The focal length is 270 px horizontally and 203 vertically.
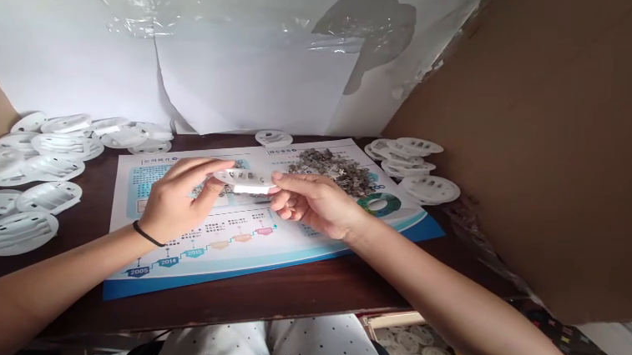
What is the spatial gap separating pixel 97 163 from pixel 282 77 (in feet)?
1.128

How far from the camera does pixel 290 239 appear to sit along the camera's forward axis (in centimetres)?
32.9

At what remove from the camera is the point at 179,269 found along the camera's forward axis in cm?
25.5

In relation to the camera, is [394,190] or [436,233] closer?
[436,233]

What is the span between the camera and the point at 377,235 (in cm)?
27.7

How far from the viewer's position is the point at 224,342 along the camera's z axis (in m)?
0.356

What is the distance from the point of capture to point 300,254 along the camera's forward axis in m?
0.312

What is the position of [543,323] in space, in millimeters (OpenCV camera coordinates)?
(273, 240, 379)

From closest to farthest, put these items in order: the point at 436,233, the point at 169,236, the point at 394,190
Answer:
the point at 169,236
the point at 436,233
the point at 394,190

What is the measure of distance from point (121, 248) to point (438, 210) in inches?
16.55

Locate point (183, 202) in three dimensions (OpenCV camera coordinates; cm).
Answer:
(-12.9, 3.3, 24.0)

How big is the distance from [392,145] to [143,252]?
417 mm

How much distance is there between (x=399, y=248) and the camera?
27.8cm

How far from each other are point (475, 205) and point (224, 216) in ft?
1.160

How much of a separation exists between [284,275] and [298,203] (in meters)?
0.106

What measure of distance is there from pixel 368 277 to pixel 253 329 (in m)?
0.241

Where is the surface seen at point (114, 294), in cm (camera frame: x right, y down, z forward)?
(-19.4, 15.2, 22.1)

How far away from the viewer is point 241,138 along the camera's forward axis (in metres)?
0.514

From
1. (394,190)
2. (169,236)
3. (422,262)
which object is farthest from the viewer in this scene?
(394,190)

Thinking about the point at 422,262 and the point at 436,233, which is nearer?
the point at 422,262

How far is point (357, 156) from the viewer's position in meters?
0.511

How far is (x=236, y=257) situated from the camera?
286mm
